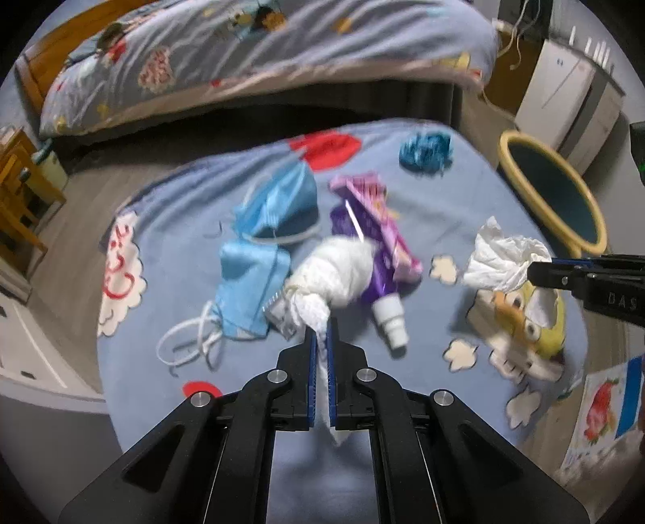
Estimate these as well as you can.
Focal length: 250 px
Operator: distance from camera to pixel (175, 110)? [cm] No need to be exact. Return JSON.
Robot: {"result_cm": 52}
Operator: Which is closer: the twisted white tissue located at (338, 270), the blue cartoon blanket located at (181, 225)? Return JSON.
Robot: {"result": "twisted white tissue"}
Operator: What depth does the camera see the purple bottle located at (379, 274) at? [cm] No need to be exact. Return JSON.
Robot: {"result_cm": 18}
